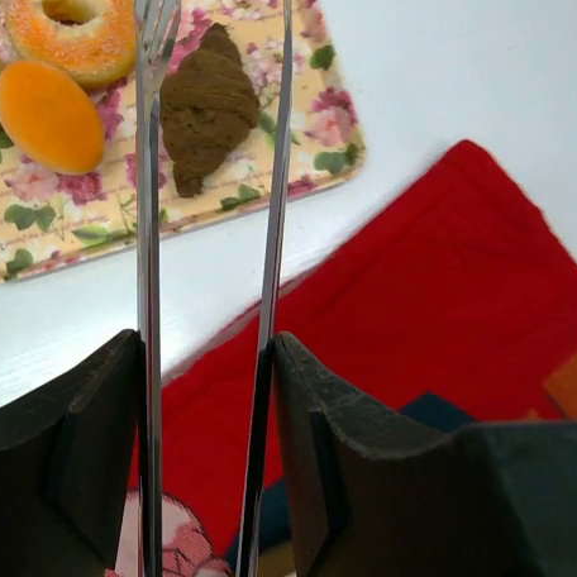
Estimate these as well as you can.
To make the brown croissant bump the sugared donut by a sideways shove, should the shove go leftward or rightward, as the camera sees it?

leftward

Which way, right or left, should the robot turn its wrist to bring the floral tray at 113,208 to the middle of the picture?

left

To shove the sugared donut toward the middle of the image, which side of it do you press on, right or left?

left

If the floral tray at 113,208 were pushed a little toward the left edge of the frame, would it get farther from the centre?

yes

